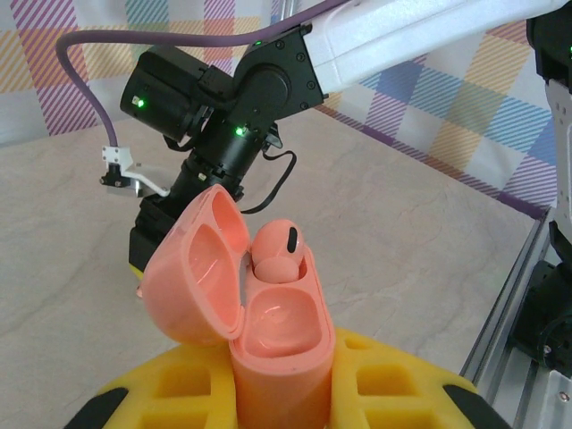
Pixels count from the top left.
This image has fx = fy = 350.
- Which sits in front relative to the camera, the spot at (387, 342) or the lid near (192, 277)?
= lid near (192, 277)
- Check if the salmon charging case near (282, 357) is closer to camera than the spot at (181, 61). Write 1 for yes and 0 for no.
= 1
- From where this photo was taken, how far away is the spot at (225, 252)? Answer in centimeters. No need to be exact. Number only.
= 8
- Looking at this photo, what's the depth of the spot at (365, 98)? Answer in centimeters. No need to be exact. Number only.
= 87
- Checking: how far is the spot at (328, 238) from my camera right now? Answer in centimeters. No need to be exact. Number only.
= 52
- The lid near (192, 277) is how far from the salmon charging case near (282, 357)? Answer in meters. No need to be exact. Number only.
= 0.02
